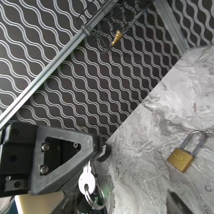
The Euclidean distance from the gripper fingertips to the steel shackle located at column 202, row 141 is 14.0in.
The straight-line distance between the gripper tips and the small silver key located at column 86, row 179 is 1.9in.
